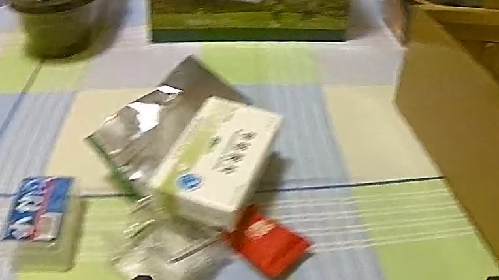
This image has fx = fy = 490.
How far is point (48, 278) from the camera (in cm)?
32.6
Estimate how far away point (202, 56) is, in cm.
60.2
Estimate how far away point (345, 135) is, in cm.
51.5
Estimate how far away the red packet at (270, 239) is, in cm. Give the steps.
True size ≈ 4.1 cm
Endpoints: (251, 265), (283, 224)
Apparent size = √((283 - 251)² + (265 - 224)²) = 52 px
Depth = focal length · true size / apparent size = 490 · 4.1 / 52 = 38.6 cm
